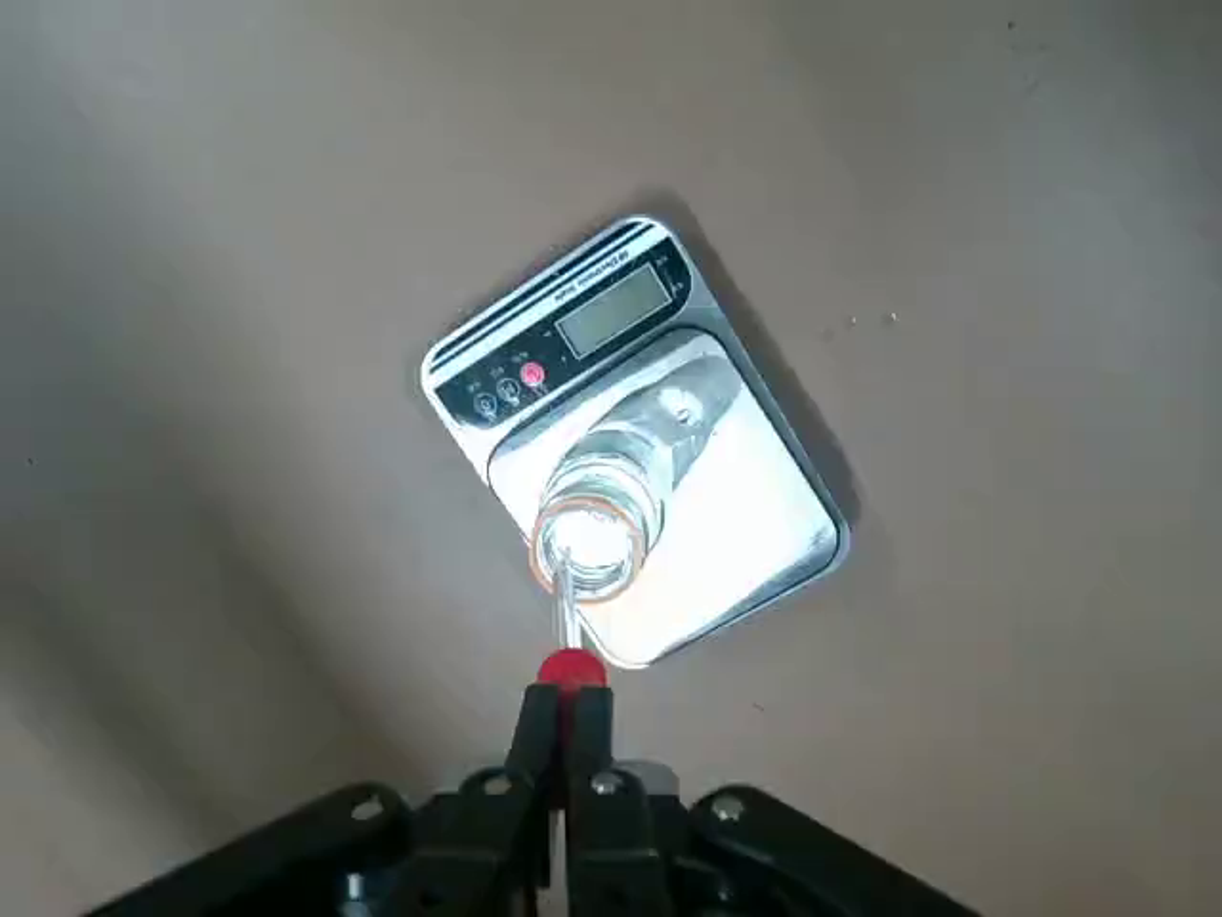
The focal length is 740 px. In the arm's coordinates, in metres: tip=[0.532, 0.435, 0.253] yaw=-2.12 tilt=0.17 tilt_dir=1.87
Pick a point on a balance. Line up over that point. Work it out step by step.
Balance: pixel (613, 358)
Spot straight below the gripper: (623, 545)
Error right in the picture ≈ -0.016 m
Error up in the picture ≈ 0.053 m
Picture right, in the arm's axes = (cos(yaw), sin(yaw)) = (cos(-2.12), sin(-2.12)) = (-0.522, -0.853)
Picture up, in the arm's axes = (-sin(yaw), cos(yaw)) = (0.853, -0.522)
Move = error right × picture right + error up × picture up = -0.016 × (-0.522, -0.853) + 0.053 × (0.853, -0.522) = (0.054, -0.014) m
Target = tip + move = (0.532, 0.435) + (0.054, -0.014) = (0.586, 0.421) m
Length of the move = √(0.054² + (-0.014)²) = 0.056 m
Lined up before moving (within 0.02 m)? 0.056 ≥ 0.02, so no
